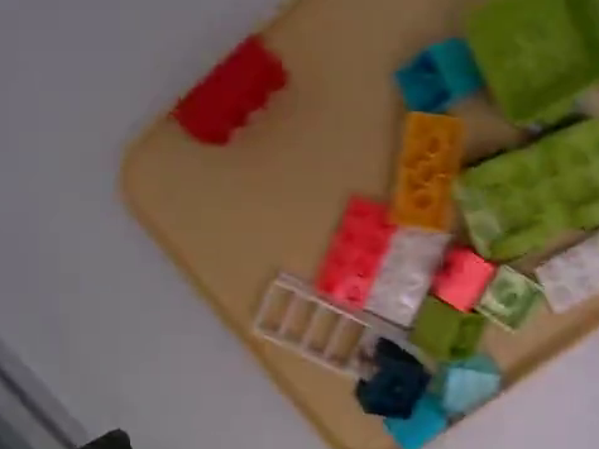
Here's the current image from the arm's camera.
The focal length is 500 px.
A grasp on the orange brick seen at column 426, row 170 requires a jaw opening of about 33 millimeters.
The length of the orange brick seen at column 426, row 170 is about 64 millimeters.
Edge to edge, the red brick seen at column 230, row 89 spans 31 millimeters.
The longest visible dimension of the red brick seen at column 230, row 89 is 67 millimeters.
